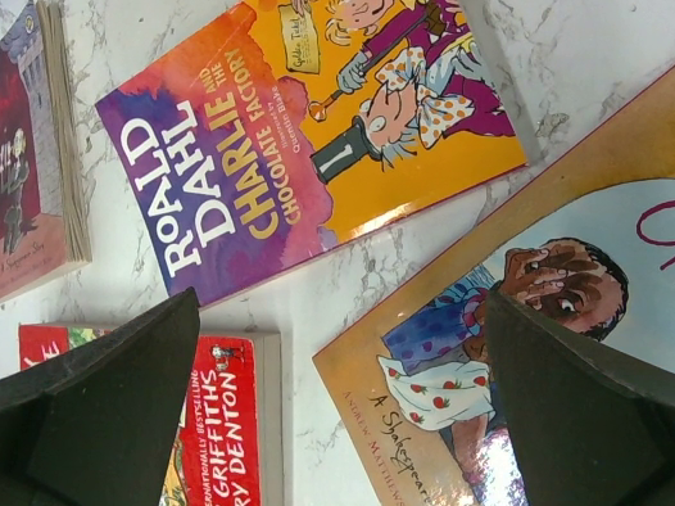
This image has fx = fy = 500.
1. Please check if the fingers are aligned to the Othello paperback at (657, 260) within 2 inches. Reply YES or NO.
NO
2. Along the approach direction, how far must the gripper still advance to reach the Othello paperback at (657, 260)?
22 millimetres
